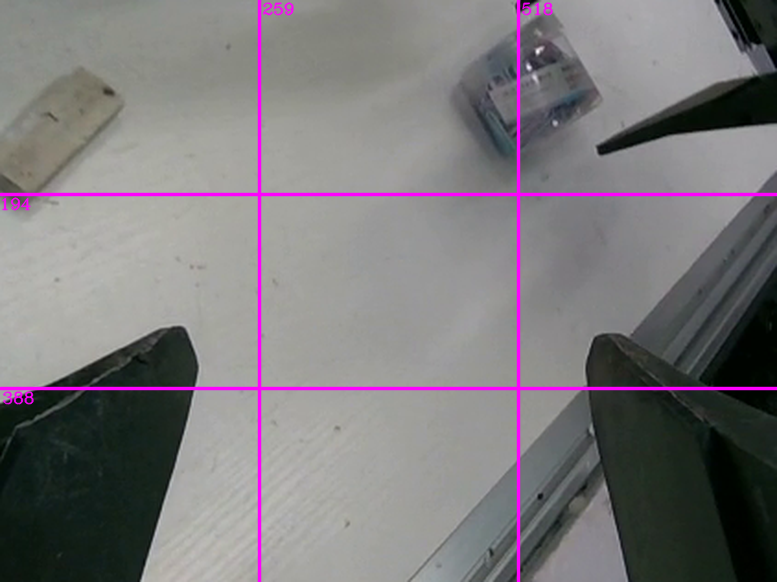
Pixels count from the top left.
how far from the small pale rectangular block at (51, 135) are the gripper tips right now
17.5 cm
